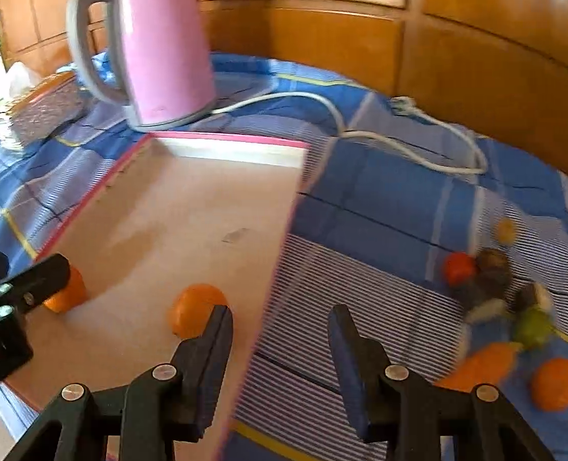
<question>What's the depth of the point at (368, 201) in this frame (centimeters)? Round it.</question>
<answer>29 centimeters.</answer>
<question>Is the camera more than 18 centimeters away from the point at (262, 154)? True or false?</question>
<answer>True.</answer>
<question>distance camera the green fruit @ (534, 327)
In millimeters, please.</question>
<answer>168 millimeters.</answer>
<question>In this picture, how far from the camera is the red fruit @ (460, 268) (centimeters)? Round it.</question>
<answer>21 centimeters.</answer>
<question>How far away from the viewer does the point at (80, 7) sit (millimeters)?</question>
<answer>228 millimeters.</answer>
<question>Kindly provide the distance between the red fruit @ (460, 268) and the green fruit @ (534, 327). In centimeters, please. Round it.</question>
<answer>8 centimeters.</answer>
